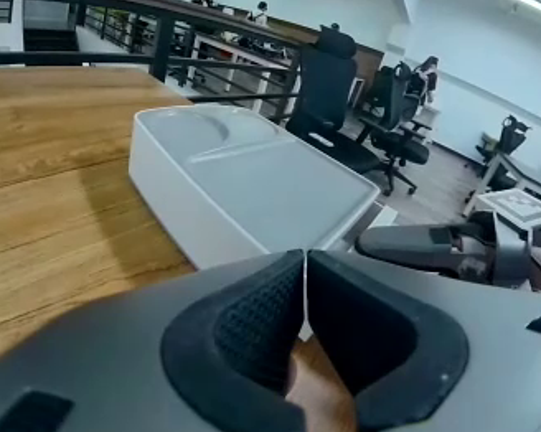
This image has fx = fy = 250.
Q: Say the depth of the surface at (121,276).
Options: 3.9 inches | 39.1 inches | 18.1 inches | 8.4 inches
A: 8.4 inches
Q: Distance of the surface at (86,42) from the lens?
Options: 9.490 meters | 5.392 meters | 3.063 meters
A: 3.063 meters
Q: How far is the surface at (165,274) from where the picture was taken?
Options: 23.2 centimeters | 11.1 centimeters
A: 23.2 centimeters
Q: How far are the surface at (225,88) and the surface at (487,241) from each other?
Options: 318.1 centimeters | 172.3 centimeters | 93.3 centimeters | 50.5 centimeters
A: 318.1 centimeters
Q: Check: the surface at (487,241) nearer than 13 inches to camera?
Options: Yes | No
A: Yes
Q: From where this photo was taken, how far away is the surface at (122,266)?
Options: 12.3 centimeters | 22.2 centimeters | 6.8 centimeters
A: 22.2 centimeters
